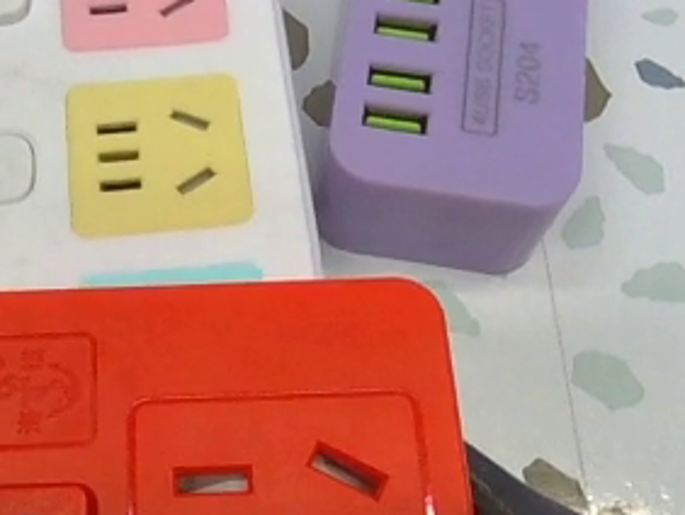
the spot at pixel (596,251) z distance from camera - 0.212 m
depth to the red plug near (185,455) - 0.097 m
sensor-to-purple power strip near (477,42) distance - 0.191 m
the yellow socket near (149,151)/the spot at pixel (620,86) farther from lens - The spot at pixel (620,86)
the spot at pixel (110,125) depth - 0.171 m
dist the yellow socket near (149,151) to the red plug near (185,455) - 0.085 m
